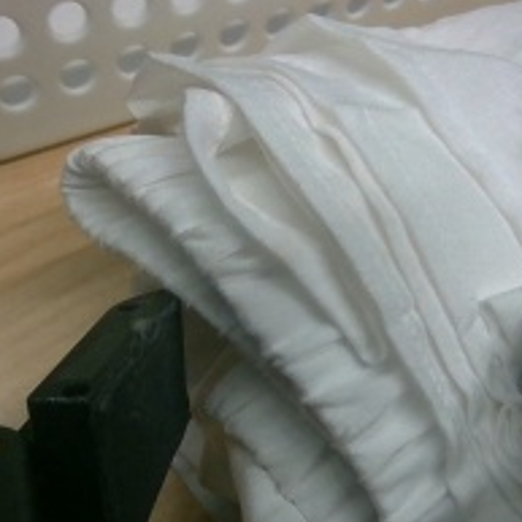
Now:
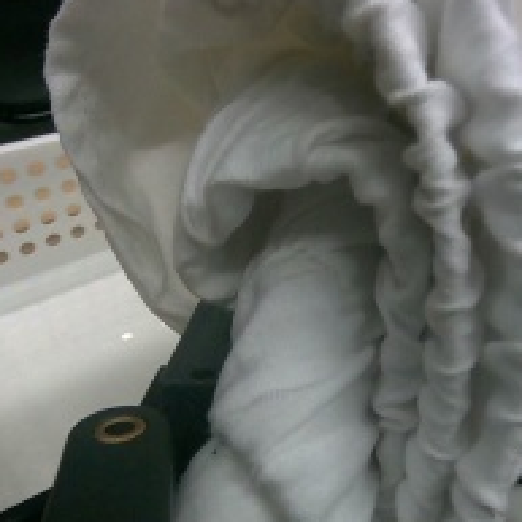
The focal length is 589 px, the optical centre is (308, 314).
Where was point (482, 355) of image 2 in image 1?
moved
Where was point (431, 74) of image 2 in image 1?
moved
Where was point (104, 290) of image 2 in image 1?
out of view
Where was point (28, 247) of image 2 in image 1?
out of view
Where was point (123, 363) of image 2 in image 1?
out of view
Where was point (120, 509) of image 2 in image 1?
on the gripper
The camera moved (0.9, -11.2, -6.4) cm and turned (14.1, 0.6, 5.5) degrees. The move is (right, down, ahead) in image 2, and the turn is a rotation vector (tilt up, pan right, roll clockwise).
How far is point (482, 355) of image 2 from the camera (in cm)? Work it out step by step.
In image 1: it moved, so can't triangulate
Depth by eye ≈ 6.3 cm
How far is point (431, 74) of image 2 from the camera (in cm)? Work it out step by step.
In image 1: it moved, so can't triangulate
Depth by eye ≈ 5.8 cm
